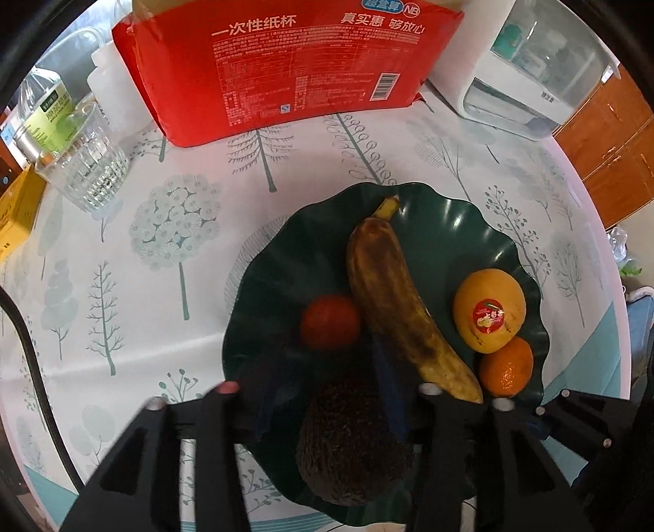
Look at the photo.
how far apart the spot at pixel <255, 198> and the spot at pixel <435, 165>
I need it in centimeters.
roughly 17 cm
Is the gap between the camera and the spot at pixel <255, 198> smaller than 30 cm?
yes
Is the spot at pixel <480, 229> further away from the camera than the spot at pixel <381, 305>?
yes
the spot at pixel <435, 165> or the spot at pixel <428, 272> nearer to camera
the spot at pixel <428, 272>
